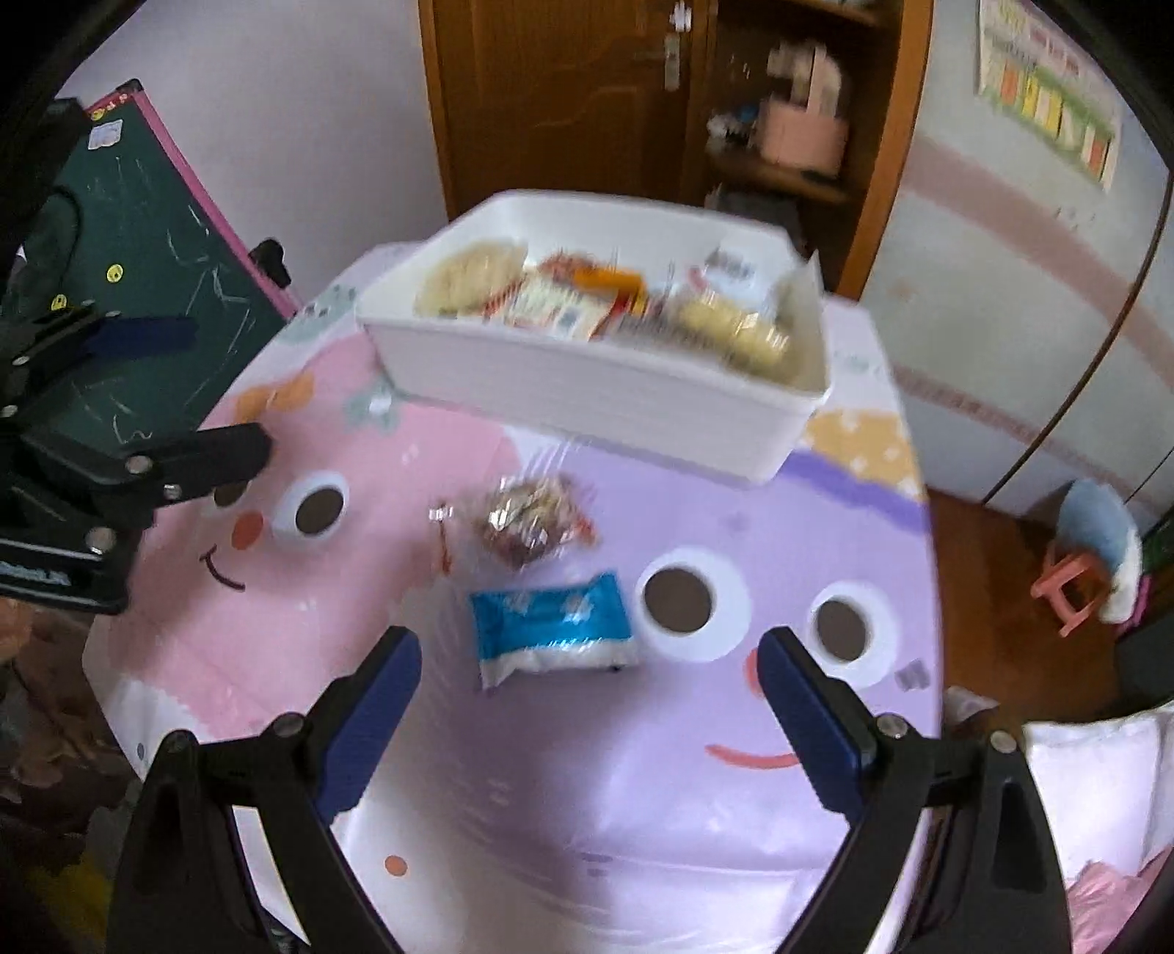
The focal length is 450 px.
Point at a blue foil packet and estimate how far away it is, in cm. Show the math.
Position in the image: (577, 627)
Opposite edges: (478, 641), (626, 618)
Apparent size = √((626 - 478)² + (641 - 618)²) = 150 px
Real size ≈ 7.6 cm
Depth = focal length × real size / apparent size = 450 × 7.6 / 150 = 22.8 cm
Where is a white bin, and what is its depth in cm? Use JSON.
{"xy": [719, 419], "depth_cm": 23.6}
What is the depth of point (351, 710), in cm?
7.3
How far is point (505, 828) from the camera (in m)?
0.173
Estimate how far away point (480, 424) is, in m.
0.313
